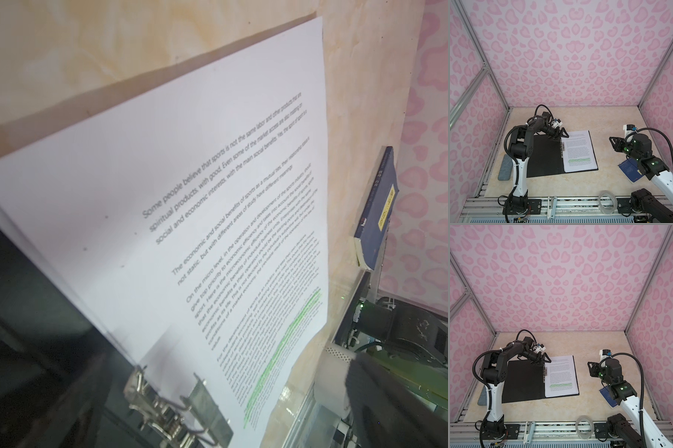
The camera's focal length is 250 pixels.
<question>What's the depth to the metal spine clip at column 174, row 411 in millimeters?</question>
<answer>143 millimetres</answer>
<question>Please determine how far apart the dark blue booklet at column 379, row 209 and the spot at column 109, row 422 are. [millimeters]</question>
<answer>517 millimetres</answer>
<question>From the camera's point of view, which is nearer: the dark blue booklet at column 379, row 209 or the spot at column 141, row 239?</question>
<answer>the spot at column 141, row 239</answer>
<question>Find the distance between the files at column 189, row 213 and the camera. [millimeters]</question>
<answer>121 millimetres</answer>
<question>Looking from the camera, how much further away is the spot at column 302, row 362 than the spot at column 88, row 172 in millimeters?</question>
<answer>254 millimetres</answer>
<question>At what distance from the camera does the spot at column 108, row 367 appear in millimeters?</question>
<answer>97 millimetres</answer>
